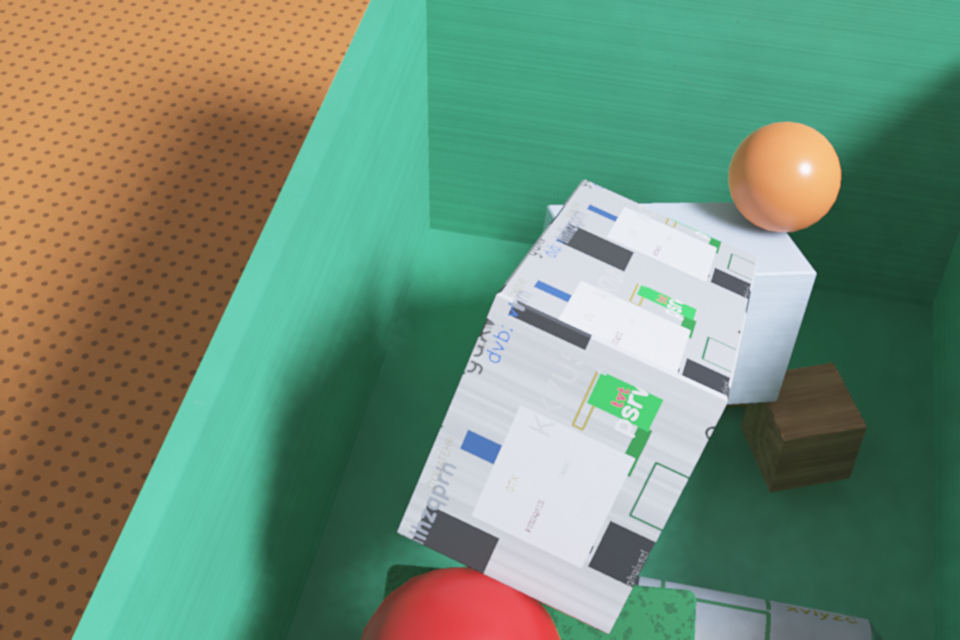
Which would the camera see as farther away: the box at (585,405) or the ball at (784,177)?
ball

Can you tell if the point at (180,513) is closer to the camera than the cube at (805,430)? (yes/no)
Yes

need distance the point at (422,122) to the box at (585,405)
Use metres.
0.288

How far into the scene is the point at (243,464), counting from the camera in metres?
0.447

